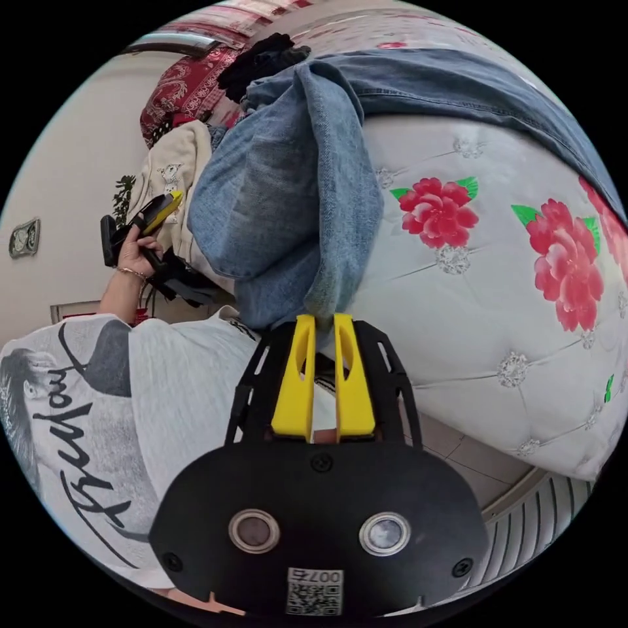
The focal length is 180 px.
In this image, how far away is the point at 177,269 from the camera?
2.276 ft

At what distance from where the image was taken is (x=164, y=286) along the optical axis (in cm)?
73.7
